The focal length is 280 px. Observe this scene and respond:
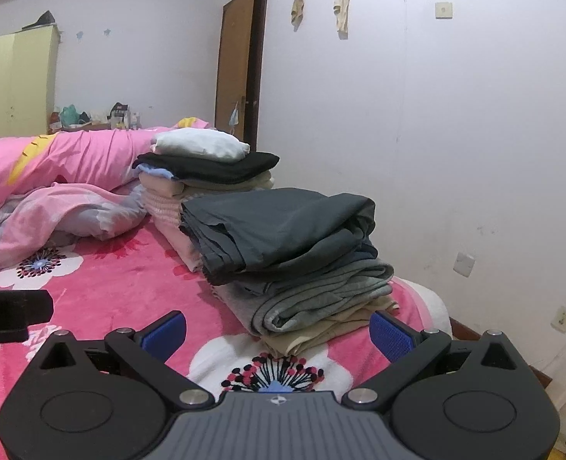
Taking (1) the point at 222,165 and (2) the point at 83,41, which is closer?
(1) the point at 222,165

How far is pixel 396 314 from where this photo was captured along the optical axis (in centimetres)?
42.4

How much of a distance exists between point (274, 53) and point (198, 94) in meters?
1.068

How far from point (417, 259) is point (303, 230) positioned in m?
1.048

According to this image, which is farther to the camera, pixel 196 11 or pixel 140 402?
pixel 196 11

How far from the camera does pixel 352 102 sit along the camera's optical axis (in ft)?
4.463

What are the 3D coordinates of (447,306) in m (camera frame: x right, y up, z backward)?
(0.715, -0.324, -1.076)

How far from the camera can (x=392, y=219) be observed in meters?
1.285

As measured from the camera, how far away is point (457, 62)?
33.90 inches

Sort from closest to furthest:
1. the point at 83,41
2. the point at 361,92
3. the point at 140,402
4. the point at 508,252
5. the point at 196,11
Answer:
the point at 140,402 < the point at 508,252 < the point at 361,92 < the point at 83,41 < the point at 196,11

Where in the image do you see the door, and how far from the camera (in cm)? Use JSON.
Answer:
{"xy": [239, 65], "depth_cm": 207.8}

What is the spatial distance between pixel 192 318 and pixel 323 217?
0.236m

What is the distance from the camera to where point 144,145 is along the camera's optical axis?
73.2 centimetres

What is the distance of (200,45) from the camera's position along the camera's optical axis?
7.736ft

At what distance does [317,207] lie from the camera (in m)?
0.375

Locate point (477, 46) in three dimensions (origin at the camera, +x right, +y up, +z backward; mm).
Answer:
(761, 732, -764)

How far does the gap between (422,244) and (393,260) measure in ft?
0.626

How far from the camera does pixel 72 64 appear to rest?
1.706 meters
